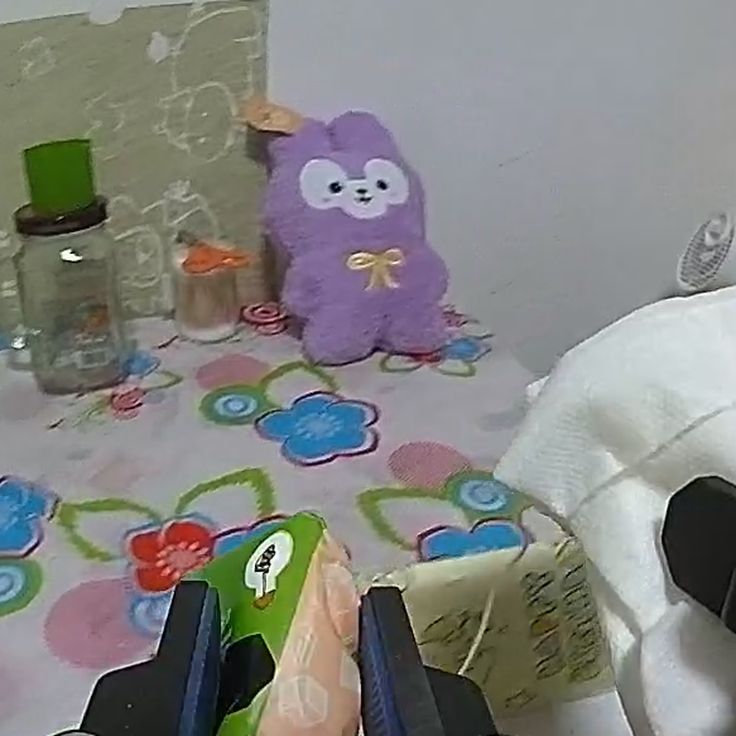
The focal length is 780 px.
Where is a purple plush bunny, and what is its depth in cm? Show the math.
Position in the image: (357, 244)
Opposite edges: (276, 254), (426, 230)
Size in the image = √((426 - 276)² + (254 - 230)²) = 152 px
Physical size ≈ 12.4 cm
Depth = focal length × physical size / size in the image = 780 × 12.4 / 152 = 63.6 cm
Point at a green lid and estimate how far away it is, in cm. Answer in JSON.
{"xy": [59, 176], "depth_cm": 52.1}
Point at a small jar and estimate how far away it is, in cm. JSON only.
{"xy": [210, 288], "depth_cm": 63.2}
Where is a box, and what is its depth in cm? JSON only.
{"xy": [525, 635], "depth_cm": 26.7}
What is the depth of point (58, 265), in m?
0.540
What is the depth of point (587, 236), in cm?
77.5
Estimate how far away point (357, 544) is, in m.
0.418
